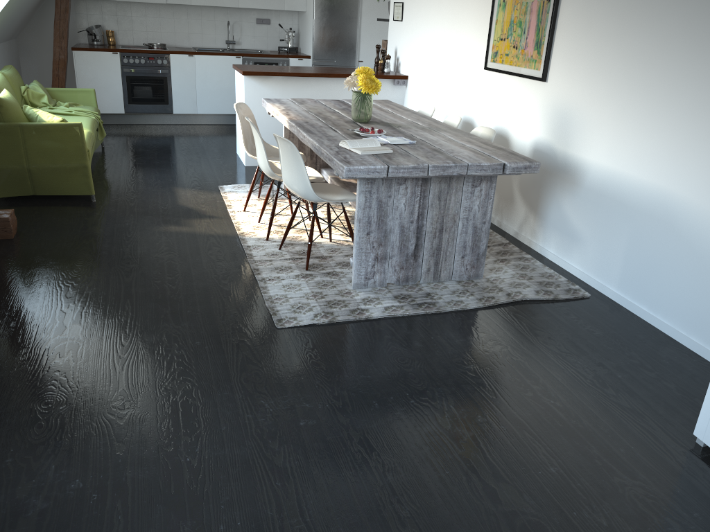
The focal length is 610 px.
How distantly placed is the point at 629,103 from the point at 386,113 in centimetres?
182

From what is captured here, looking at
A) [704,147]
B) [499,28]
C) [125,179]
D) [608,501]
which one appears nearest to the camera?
[608,501]

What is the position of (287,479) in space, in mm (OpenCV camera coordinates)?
(-231, 729, 2101)

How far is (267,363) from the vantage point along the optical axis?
9.11 feet

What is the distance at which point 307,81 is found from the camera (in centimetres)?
603

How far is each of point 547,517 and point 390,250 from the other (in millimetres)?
1820

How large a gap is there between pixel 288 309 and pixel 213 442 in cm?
111

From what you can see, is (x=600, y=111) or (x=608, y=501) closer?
(x=608, y=501)

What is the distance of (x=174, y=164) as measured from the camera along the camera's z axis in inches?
239

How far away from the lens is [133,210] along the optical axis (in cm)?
467

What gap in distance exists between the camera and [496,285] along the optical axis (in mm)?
3704

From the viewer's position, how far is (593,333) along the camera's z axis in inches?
127

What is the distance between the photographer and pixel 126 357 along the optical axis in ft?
9.06

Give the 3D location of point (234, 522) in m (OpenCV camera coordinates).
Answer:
(-0.37, 0.80, 1.91)

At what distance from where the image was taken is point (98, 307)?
3.18 meters

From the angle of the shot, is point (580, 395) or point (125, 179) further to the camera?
point (125, 179)

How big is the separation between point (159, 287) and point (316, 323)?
0.97 meters

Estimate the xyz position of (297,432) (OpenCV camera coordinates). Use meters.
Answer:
(-0.22, 0.63, 2.33)

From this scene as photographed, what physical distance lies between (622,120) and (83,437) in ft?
10.3

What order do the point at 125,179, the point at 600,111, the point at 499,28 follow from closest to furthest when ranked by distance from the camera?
the point at 600,111 < the point at 499,28 < the point at 125,179

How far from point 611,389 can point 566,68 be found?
2.16 meters

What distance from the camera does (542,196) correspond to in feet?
13.9

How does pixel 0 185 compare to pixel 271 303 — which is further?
pixel 0 185
